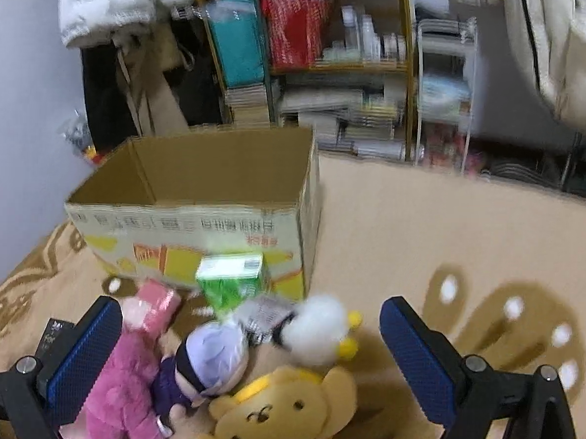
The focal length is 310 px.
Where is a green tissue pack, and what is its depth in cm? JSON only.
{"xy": [233, 278], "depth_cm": 22.5}
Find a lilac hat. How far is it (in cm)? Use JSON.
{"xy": [203, 358], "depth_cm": 19.9}
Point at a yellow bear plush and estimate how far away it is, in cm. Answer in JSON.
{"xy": [283, 417], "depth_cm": 16.3}
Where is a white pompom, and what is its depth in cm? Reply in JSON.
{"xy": [315, 330], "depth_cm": 21.2}
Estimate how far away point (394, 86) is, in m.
0.92
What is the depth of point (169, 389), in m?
0.21
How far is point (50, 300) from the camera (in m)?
0.33
